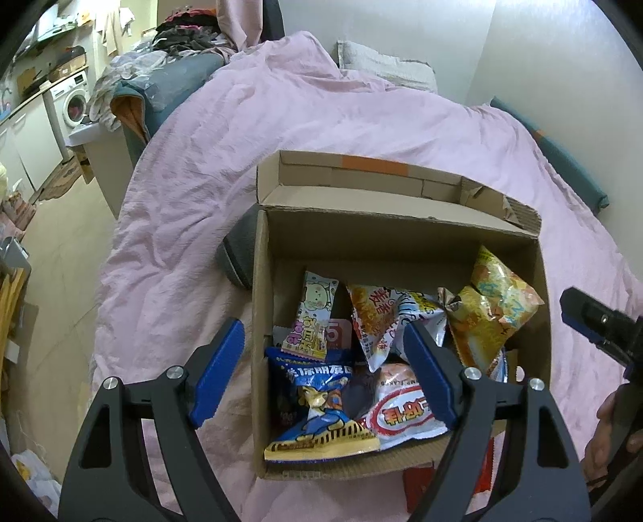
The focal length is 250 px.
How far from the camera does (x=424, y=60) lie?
1102mm

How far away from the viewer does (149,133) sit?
28.3cm

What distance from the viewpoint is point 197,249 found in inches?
11.42

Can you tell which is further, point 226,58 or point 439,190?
point 226,58

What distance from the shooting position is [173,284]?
25.6 centimetres

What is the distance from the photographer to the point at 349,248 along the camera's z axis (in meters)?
0.226

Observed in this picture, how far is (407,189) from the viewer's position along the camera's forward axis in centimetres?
34.2

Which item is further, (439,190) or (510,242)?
(439,190)

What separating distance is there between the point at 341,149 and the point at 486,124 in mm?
822

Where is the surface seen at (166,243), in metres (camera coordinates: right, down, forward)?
(-0.209, -0.019, 0.284)

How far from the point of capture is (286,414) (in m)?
0.174

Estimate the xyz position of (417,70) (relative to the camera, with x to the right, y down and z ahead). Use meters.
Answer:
(0.571, -1.130, 1.095)

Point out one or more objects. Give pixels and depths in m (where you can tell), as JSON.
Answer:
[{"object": "white-and-red bag", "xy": [402, 414], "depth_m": 0.153}, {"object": "cardboard box", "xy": [402, 240], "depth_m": 0.208}, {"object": "small pale cartoon packet", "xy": [313, 317], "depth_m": 0.210}, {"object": "washing machine", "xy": [74, 102]}, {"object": "pink duvet", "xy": [361, 116], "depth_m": 0.651}, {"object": "blue bag", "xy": [318, 401], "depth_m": 0.140}]

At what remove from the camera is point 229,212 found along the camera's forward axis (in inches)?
13.40

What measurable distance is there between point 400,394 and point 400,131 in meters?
0.660

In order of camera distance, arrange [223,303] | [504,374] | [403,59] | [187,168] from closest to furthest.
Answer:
[504,374] → [223,303] → [187,168] → [403,59]

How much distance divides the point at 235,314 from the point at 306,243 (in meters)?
0.115

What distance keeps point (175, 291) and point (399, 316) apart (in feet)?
0.795
